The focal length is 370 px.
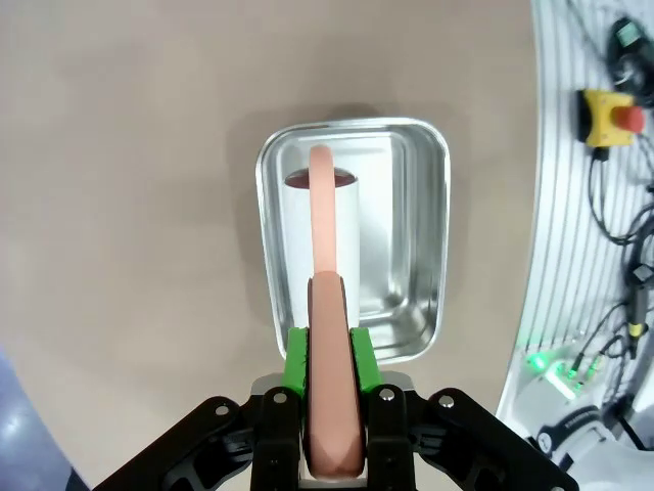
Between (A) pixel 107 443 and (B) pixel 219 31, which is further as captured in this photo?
(A) pixel 107 443

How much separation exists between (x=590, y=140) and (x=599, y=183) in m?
0.095

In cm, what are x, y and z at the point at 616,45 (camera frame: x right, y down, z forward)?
(44.1, -31.2, 37.2)

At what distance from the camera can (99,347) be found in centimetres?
31.6

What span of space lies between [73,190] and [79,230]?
0.036 m

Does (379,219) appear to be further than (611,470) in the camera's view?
No

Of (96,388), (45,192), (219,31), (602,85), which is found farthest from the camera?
(602,85)

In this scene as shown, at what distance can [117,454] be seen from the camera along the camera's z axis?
372 mm

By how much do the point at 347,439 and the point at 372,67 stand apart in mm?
252

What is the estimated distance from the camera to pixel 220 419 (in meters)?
0.101

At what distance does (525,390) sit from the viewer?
0.578 meters

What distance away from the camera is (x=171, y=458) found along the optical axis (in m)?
0.085

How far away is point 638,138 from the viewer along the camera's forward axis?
446mm

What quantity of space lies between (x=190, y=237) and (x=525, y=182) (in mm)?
299

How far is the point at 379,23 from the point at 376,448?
0.277 m

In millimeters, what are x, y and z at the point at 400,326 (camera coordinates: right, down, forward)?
(64, 66, 314)

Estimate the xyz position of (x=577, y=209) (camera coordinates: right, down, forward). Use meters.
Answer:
(0.389, -0.065, 0.480)

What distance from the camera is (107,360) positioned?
0.322 metres

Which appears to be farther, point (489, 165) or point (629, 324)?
point (629, 324)

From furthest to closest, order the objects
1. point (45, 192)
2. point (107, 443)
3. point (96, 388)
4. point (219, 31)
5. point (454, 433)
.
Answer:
point (107, 443)
point (96, 388)
point (45, 192)
point (219, 31)
point (454, 433)

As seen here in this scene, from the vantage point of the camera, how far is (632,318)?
54.7 centimetres

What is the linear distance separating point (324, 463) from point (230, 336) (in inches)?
9.48

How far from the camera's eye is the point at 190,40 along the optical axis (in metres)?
0.236
